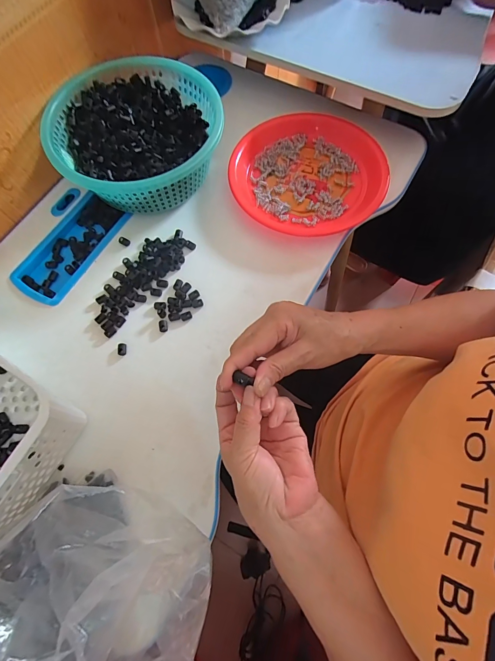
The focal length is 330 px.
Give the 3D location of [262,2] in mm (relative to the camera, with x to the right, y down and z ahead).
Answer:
(25, -548, 548)

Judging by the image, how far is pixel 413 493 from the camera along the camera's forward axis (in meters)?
0.239

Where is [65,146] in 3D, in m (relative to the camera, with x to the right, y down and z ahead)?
(-0.267, -0.271, 0.483)

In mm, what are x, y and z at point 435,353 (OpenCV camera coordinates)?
(190, 23, 332)

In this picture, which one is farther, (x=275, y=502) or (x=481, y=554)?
(x=275, y=502)

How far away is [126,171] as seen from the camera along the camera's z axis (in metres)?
0.494

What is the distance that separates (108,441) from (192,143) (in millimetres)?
445

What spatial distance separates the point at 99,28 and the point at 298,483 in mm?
689

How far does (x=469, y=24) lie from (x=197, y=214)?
58.3 centimetres

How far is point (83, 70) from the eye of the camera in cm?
50.3

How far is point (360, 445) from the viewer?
353 mm

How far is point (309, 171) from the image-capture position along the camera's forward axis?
0.512 m

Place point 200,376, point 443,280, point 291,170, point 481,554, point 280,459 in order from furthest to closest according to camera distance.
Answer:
point 443,280, point 291,170, point 200,376, point 280,459, point 481,554

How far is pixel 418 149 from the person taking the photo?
55.5cm

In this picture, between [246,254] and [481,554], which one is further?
[246,254]

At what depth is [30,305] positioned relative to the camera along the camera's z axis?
18.34 inches

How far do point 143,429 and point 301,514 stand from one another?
22.7cm

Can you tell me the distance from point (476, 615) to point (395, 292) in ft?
3.607

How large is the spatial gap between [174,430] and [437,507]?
279mm

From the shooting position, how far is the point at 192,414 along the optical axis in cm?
40.0

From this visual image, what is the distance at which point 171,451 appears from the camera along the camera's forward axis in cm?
38.8

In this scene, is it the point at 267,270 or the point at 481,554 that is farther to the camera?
the point at 267,270

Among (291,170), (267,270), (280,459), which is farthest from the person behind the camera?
(291,170)
